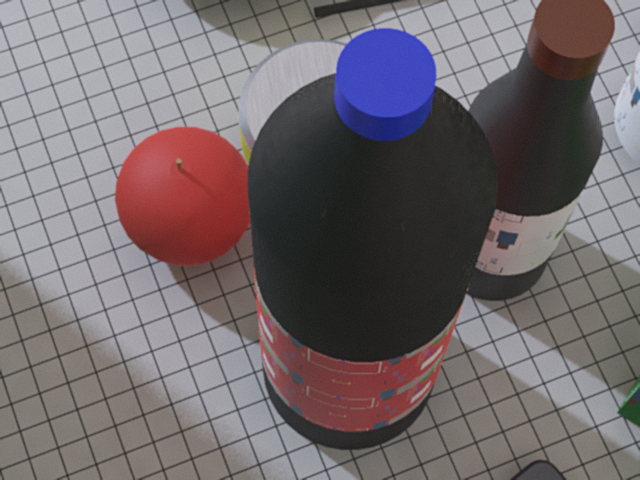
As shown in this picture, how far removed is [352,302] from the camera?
47.0cm

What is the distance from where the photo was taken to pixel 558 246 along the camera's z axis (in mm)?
722

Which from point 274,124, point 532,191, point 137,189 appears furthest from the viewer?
point 137,189

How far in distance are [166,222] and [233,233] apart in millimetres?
36

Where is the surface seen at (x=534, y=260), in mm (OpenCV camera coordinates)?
(104, 10, 661)

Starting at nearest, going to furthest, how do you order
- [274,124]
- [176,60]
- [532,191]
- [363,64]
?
[363,64]
[274,124]
[532,191]
[176,60]

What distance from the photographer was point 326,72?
718mm

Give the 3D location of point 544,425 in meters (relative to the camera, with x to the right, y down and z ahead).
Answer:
(0.113, 0.093, 0.686)

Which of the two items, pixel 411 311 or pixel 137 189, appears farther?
pixel 137 189

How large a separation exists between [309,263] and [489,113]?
146mm

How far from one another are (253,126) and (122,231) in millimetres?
89

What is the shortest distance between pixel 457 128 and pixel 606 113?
0.32m

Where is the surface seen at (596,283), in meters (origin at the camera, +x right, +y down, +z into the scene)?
(0.144, 0.023, 0.714)

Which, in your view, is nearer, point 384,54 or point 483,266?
point 384,54

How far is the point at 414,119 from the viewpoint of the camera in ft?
1.34

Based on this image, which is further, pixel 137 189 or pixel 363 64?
pixel 137 189

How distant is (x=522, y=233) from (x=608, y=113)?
160 millimetres

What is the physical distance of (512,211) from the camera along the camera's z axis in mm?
600

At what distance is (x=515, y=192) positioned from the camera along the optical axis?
58.2cm

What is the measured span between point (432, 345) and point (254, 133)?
19.9 cm

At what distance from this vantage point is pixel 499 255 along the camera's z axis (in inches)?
25.55

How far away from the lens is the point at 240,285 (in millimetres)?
711

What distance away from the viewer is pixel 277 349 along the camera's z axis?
1.894 feet
